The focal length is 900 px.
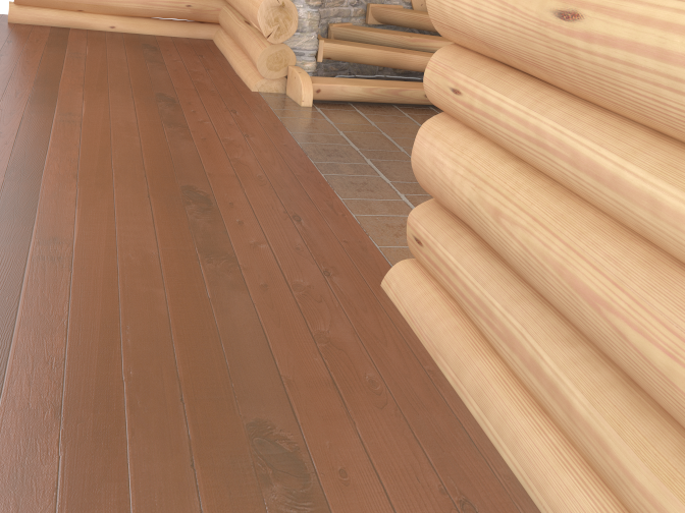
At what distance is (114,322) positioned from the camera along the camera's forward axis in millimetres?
3708

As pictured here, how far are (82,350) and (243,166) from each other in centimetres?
274

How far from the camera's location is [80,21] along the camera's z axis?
1068 centimetres

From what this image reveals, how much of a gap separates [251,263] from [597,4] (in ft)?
7.64

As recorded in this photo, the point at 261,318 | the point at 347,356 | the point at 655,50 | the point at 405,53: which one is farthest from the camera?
the point at 405,53

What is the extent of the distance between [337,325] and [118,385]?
1.01m

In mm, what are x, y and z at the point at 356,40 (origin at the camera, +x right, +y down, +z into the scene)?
(141, -2209, 9150)

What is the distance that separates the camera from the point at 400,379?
349 cm

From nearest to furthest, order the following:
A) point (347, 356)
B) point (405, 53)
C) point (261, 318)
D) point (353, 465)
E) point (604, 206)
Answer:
1. point (604, 206)
2. point (353, 465)
3. point (347, 356)
4. point (261, 318)
5. point (405, 53)

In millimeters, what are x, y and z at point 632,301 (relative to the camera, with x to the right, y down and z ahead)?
(788, 124, 2425)

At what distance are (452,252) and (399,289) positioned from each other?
19.5 inches

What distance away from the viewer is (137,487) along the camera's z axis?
2.72 meters

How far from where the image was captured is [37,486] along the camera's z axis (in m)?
2.69

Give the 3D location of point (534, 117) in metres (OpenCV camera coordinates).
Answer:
(0.65, -0.47, 3.03)

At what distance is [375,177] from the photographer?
20.0 ft

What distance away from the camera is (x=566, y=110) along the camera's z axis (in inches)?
114

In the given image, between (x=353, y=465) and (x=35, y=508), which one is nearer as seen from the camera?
(x=35, y=508)

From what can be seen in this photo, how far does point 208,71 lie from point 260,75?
824 mm

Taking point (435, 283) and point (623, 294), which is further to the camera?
point (435, 283)

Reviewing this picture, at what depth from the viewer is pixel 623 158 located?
2528 millimetres

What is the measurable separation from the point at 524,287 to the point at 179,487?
4.56 feet

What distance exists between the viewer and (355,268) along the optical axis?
4.52 m

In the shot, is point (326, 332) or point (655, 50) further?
point (326, 332)
